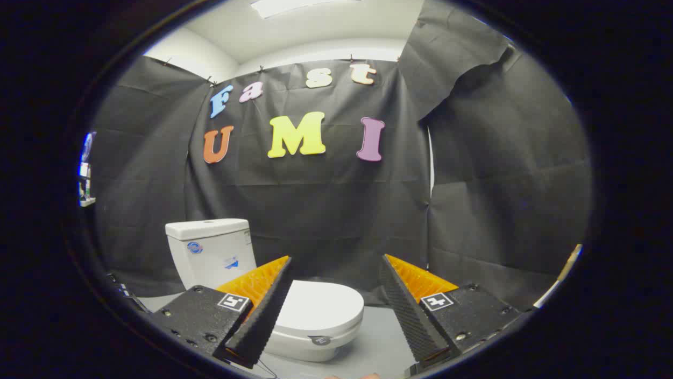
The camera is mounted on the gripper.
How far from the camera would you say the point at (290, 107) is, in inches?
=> 42.7 in
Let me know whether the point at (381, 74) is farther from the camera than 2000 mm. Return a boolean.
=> False
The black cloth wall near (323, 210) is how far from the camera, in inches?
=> 42.4 in
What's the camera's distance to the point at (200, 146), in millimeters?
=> 1116 mm
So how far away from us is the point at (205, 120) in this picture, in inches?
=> 44.5 in
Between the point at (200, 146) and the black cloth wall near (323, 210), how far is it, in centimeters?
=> 125.7 cm
